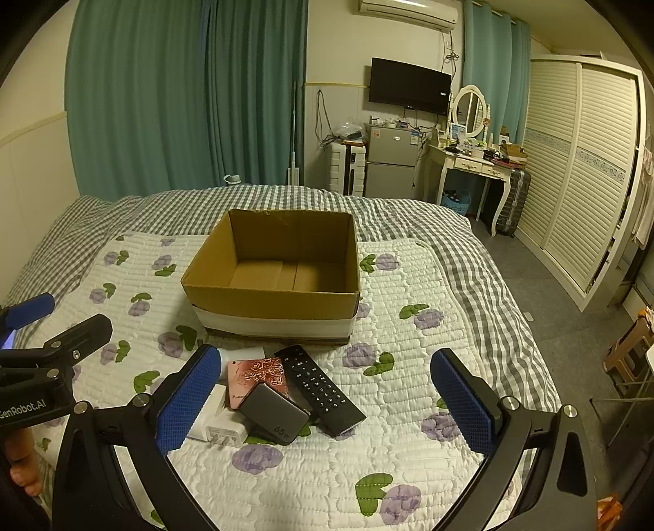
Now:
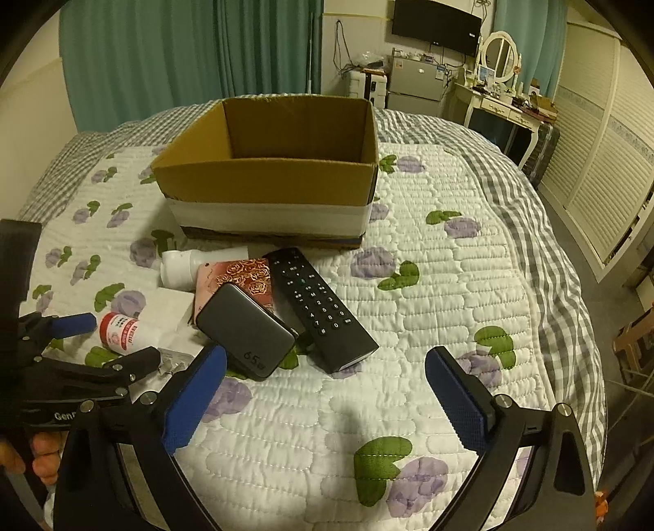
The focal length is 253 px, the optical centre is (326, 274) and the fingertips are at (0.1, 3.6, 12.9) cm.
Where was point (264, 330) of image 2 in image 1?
[287, 412]
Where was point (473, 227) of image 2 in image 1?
[436, 317]
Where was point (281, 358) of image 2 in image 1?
[300, 430]
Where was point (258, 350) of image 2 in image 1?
[284, 425]
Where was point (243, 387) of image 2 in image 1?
[275, 450]
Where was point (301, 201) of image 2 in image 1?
[304, 318]
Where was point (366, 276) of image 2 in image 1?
[354, 366]
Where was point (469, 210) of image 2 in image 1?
[435, 301]
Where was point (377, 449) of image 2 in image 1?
[369, 481]
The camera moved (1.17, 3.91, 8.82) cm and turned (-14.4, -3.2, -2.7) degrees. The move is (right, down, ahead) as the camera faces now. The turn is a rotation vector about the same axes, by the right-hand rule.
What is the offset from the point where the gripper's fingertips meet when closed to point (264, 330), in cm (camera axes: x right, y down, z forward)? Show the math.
Match in image 1: (287, 412)
Lens distortion: too large to triangulate
Depth ≈ 16.4 cm
Right of the camera ≈ -4.2 cm
Down from the camera ≈ 3.8 cm
From the fingertips = (right, down, depth) - fingertips = (-4.2, 3.8, 16.4) - (0.1, 3.6, 12.9) = (-4.3, 0.2, 3.5) cm
Is that point where the fingertips would close? no
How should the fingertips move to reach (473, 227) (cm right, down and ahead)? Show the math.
Match in image 1: (436, 317)
Lens distortion: too large to triangulate
Depth ≈ 25.6 cm
Right of the camera ≈ 17.1 cm
Down from the camera ≈ -5.5 cm
From the fingertips = (right, down, depth) - fingertips = (17.1, -5.5, 25.6) - (0.1, 3.6, 12.9) = (17.0, -9.1, 12.7) cm
Is that point where the fingertips would close? no
